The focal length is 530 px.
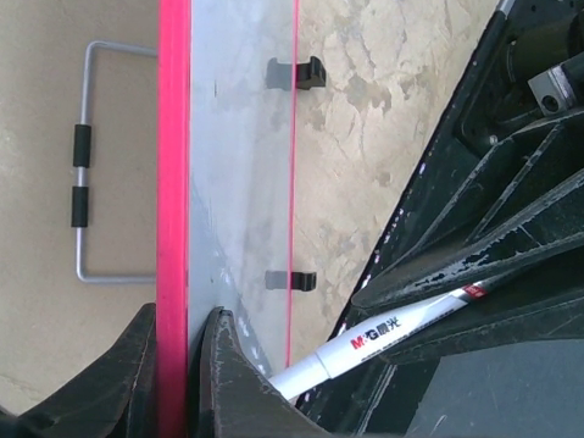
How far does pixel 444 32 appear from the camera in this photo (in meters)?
0.486

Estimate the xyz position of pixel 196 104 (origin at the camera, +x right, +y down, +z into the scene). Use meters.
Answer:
(-0.021, -0.025, 0.115)

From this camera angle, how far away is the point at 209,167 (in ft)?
0.418

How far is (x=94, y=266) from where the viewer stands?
323mm

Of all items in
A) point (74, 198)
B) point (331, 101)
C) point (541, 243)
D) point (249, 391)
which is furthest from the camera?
point (331, 101)

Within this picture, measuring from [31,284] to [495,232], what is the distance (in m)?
0.267

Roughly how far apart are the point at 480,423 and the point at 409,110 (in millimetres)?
303

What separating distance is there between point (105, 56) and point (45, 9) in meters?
0.044

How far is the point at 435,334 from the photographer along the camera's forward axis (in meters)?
0.155

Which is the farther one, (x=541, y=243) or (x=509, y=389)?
(x=509, y=389)

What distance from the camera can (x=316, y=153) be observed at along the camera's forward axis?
41.7 centimetres

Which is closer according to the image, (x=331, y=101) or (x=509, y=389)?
(x=331, y=101)

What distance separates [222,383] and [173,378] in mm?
20

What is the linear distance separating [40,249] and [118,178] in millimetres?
67

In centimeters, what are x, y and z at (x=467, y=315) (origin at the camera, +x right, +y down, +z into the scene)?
(4.7, 2.7, 15.1)

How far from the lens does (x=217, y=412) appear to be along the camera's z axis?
7.8 cm

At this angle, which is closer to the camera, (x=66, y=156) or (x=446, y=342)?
(x=446, y=342)

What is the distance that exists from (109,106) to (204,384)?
0.899 feet

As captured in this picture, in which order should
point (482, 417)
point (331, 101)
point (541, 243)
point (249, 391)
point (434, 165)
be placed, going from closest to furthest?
point (249, 391) → point (541, 243) → point (331, 101) → point (434, 165) → point (482, 417)

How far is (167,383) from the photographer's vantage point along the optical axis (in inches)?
4.16

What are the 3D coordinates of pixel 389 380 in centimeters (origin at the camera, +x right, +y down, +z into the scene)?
(8.0, 13.6, 45.5)

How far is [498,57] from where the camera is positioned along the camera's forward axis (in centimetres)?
50.7

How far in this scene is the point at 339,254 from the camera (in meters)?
0.432
